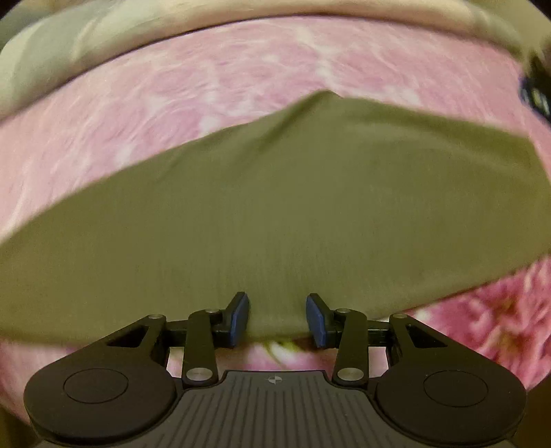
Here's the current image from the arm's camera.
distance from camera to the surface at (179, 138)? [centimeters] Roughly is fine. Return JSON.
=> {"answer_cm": 25}
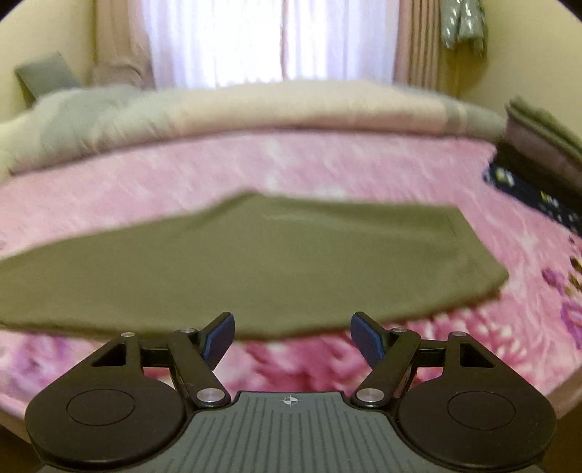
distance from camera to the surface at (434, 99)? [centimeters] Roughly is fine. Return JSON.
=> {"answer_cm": 72}
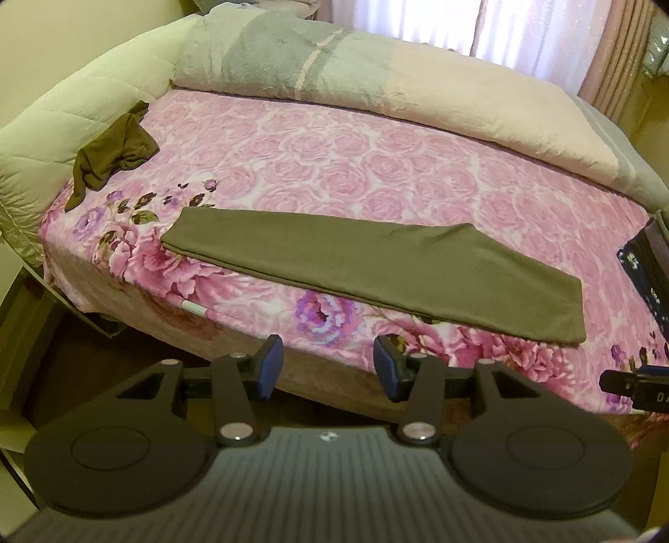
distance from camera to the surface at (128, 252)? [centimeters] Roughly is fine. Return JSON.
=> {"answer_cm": 56}
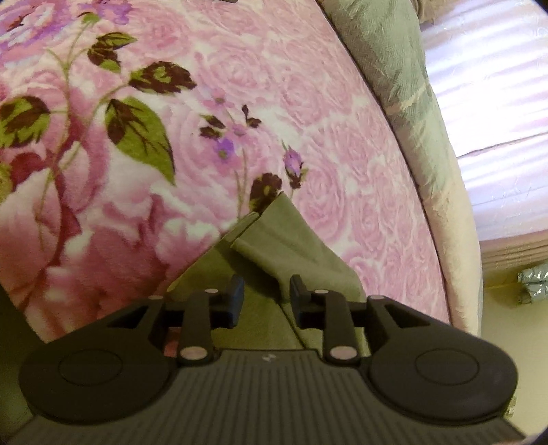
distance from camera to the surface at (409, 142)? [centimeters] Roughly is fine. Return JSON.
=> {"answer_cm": 58}
